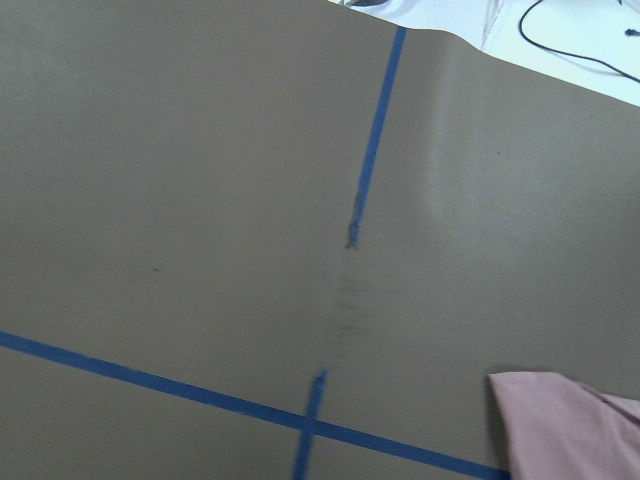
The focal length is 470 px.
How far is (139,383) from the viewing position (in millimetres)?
338

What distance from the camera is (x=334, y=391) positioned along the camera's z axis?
0.356 metres

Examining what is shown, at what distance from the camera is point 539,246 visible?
16.76 inches

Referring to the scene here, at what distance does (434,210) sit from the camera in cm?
42.1

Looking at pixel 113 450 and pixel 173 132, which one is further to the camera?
pixel 173 132

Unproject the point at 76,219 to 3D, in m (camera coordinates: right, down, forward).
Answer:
(-0.194, -0.019, 0.370)

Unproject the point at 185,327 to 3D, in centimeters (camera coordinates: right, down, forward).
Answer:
(-10.3, 6.5, 35.5)

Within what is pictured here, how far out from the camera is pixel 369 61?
0.465 meters

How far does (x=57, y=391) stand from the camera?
1.076 ft

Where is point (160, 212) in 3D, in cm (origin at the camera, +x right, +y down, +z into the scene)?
(-13.1, -2.5, 38.2)

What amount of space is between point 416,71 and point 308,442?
1.183 feet

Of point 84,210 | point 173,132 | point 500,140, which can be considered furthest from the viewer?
point 500,140

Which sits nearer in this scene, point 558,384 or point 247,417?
point 247,417

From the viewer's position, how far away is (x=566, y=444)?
1.206 ft

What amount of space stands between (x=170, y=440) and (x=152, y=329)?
0.264 ft

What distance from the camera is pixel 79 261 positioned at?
1.179ft

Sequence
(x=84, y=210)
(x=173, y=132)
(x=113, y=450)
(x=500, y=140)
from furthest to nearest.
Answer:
(x=500, y=140) > (x=173, y=132) > (x=84, y=210) > (x=113, y=450)

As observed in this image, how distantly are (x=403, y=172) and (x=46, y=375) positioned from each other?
0.330 m

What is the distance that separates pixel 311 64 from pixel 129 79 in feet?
0.554

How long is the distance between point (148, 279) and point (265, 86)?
20.8 cm

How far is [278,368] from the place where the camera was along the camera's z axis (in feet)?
1.167

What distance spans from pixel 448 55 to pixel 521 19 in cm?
25.2

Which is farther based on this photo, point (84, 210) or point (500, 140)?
point (500, 140)
